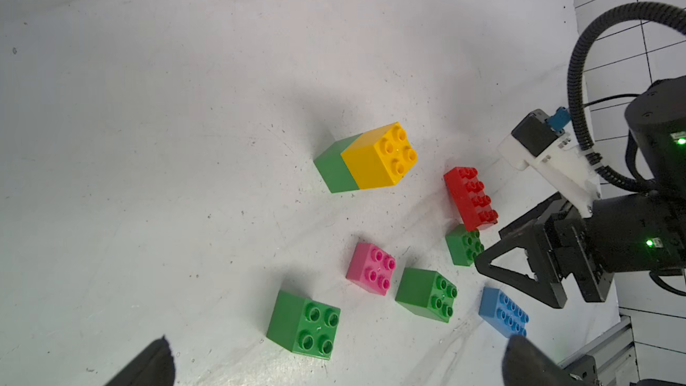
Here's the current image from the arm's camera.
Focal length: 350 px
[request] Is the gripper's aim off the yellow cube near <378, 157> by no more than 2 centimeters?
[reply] No
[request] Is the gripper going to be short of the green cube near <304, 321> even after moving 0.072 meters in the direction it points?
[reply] Yes
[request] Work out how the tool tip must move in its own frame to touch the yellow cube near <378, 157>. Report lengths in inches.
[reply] Right: 1.5 inches, down: 0.9 inches and forward: 5.9 inches
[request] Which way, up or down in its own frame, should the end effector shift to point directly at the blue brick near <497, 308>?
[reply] Down
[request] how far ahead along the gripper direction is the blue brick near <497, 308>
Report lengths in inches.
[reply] 8.3 inches
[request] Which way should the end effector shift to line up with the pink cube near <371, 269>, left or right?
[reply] Right
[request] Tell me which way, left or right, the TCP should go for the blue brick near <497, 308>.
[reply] Right
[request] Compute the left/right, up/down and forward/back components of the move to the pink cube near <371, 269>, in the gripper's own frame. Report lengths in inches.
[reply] Right: 1.5 inches, down: 4.9 inches and forward: 6.1 inches
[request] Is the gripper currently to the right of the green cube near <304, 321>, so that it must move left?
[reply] Yes
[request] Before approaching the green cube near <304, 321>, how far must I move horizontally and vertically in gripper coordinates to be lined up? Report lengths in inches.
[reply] Left: 0.5 inches and down: 4.3 inches
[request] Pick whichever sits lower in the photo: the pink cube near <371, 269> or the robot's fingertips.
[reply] The robot's fingertips
